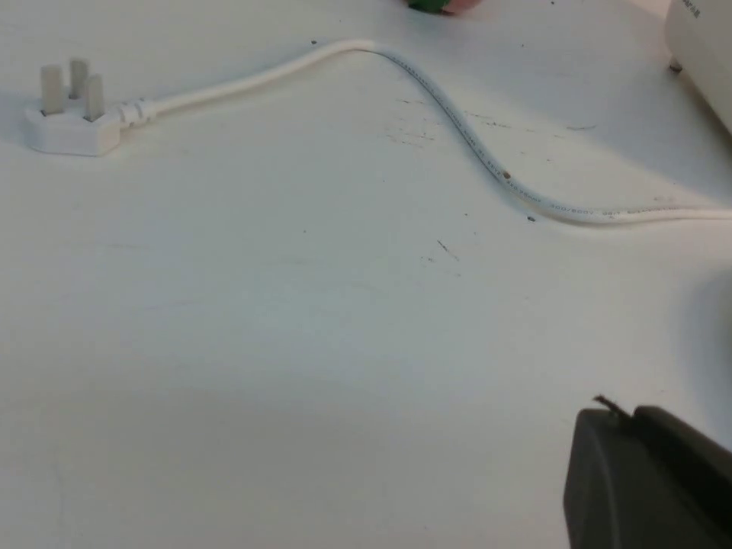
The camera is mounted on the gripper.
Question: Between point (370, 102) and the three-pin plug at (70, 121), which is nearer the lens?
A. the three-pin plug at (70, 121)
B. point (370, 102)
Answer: A

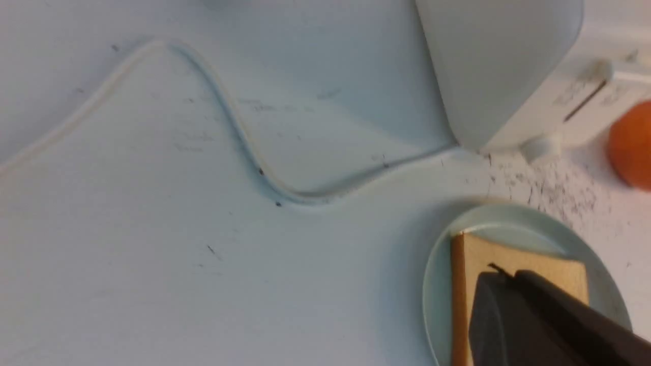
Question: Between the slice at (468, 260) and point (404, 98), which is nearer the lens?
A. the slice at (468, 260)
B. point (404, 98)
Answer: A

